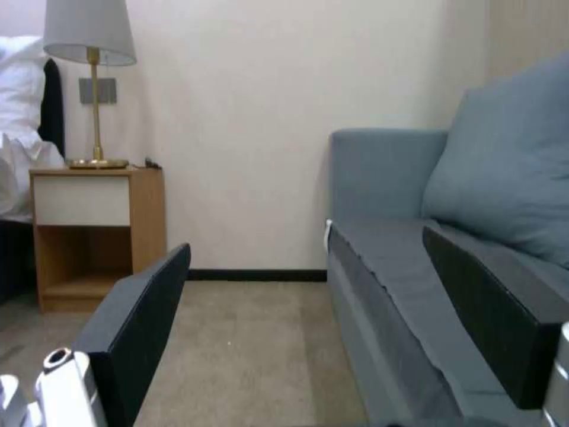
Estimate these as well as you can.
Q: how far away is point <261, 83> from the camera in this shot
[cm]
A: 141.6 cm or so.
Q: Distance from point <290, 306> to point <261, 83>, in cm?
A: Roughly 80.1 cm.
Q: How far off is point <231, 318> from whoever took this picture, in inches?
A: Close to 45.8 in.
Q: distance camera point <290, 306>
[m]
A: I'd say 1.266 m.
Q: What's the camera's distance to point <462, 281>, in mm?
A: I'd estimate 104 mm.
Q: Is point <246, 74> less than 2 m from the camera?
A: yes
